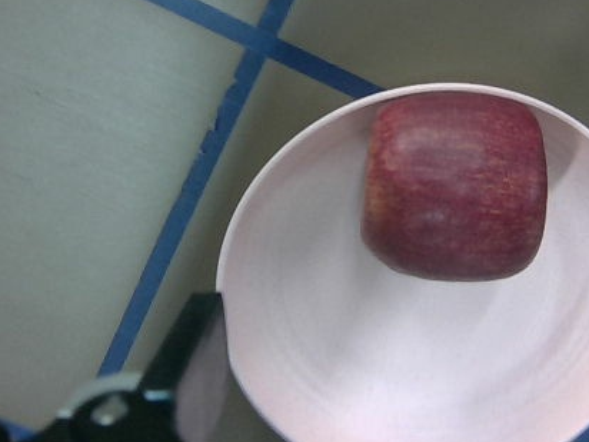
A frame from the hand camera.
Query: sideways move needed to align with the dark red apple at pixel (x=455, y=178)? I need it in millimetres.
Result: right by 14 mm
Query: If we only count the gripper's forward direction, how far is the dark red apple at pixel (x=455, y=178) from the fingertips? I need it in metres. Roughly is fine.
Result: 0.08 m
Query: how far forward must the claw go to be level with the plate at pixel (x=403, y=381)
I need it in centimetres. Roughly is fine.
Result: 16 cm
